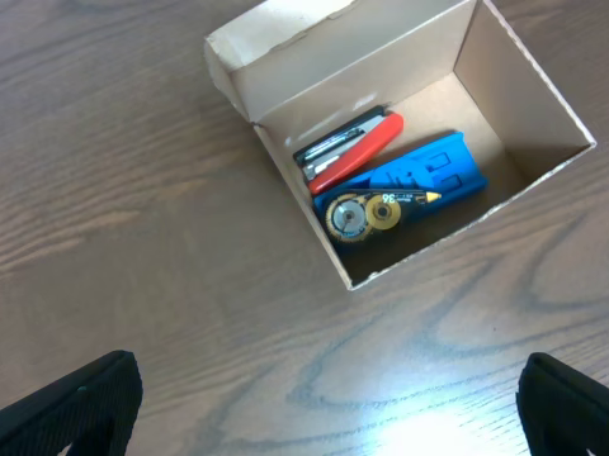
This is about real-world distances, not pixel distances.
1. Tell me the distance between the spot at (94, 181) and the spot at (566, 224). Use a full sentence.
The spot at (94, 181) and the spot at (566, 224) are 44 centimetres apart.
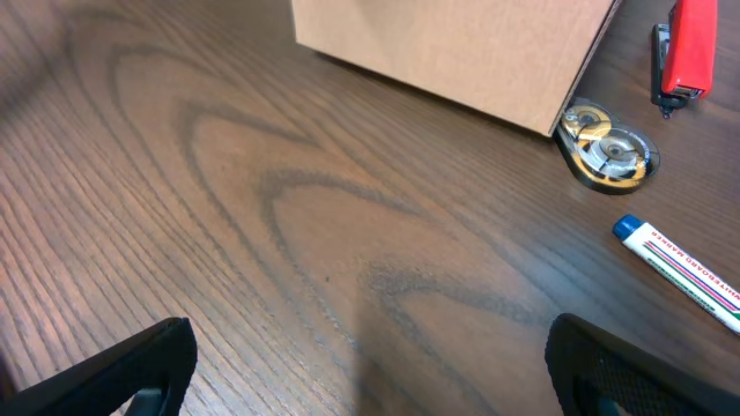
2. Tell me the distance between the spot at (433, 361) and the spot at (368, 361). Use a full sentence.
The spot at (433, 361) and the spot at (368, 361) are 3 centimetres apart.
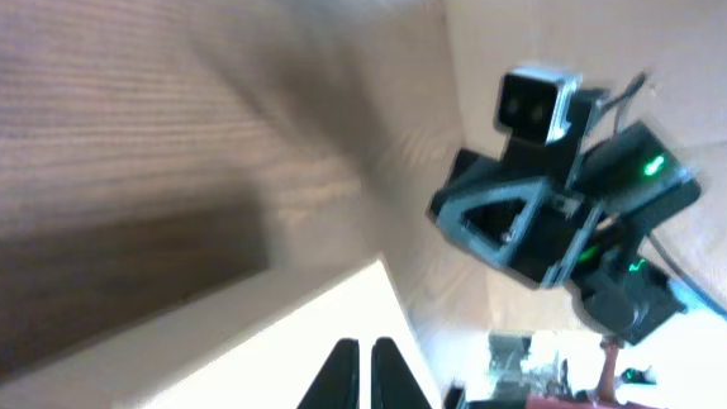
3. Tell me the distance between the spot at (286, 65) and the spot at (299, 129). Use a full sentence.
The spot at (286, 65) and the spot at (299, 129) are 6 centimetres apart.
